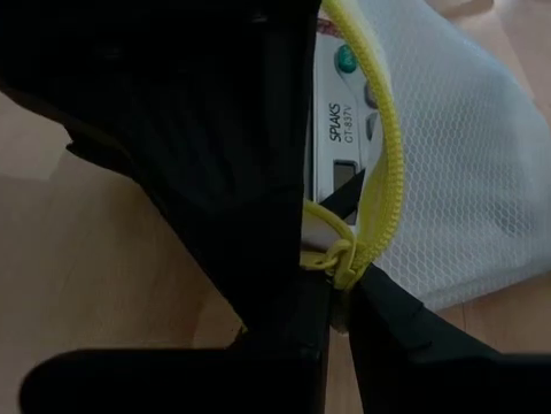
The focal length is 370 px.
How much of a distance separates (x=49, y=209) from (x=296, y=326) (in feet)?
0.535

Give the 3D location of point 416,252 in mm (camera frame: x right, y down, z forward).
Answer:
(62, 20, 160)

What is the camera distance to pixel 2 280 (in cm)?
16.2

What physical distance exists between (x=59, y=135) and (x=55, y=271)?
8.3 cm

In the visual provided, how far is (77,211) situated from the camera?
18.4 centimetres

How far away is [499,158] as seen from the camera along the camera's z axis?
189 millimetres

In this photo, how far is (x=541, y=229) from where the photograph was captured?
0.596ft

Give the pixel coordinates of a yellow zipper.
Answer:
(390,173)

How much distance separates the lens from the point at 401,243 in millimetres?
160

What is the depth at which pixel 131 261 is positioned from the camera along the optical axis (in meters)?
0.171

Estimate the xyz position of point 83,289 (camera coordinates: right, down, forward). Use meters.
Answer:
(-0.081, 0.035, 0.162)

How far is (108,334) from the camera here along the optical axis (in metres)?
0.152

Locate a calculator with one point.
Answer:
(340,127)

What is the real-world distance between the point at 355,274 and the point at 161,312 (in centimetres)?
10.0

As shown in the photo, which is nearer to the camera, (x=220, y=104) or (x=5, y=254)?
(x=220, y=104)

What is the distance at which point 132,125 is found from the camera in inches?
3.10

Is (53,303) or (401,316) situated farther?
(53,303)
